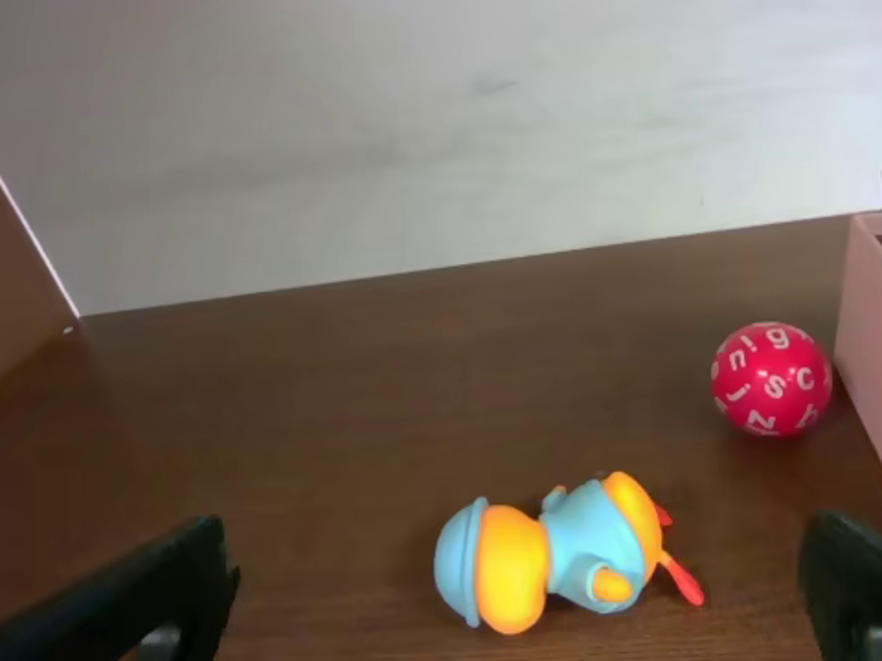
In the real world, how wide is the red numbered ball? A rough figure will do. approx. 6 cm
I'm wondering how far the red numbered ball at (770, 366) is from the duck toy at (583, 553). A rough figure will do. approx. 15 cm
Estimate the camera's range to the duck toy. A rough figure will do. approx. 25 cm
